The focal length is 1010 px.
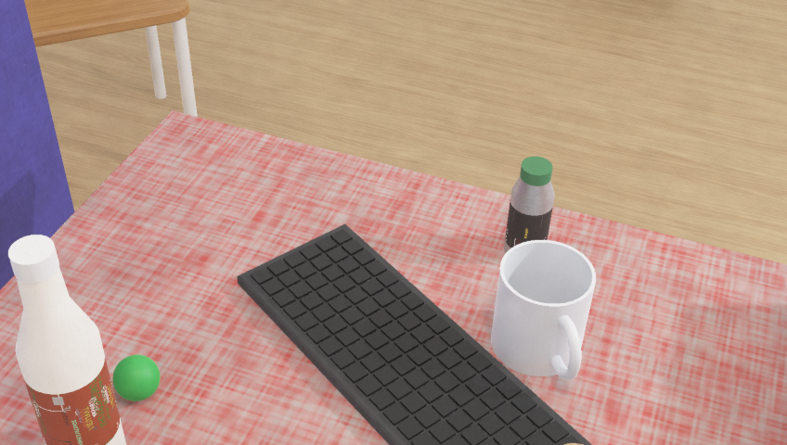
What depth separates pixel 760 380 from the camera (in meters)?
0.92

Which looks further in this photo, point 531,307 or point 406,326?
point 406,326

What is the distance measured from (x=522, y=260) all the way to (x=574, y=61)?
195.6 cm

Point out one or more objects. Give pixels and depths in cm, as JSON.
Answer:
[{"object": "ball", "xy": [135, 377], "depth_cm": 85.4}]

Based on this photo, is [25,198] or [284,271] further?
[25,198]

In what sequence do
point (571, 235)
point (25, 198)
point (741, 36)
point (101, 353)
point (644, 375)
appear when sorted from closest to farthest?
point (101, 353)
point (644, 375)
point (571, 235)
point (25, 198)
point (741, 36)

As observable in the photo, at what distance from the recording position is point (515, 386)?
2.891 feet

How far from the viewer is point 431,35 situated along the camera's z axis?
286.6 centimetres

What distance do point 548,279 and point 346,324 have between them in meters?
0.19

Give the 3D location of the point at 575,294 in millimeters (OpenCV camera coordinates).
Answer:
(167, 66, 929)

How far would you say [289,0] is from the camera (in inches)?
118.01

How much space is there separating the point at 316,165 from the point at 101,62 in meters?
1.77

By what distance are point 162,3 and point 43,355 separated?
4.754 feet

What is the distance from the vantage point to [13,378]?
2.935ft

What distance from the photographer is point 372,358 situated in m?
0.90

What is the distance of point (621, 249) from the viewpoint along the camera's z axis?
1043 mm

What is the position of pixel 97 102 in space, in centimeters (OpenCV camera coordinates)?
(-75.2, -30.6, 257.6)

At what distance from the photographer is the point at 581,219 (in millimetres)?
1078
